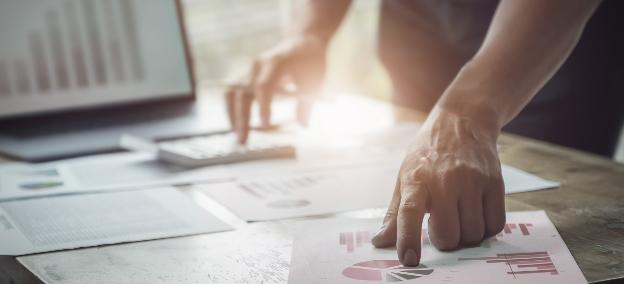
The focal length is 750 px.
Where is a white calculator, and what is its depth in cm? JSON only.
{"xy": [212, 149], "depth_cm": 82.8}
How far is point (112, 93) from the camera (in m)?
1.127
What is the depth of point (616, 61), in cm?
101.5
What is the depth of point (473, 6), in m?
1.036
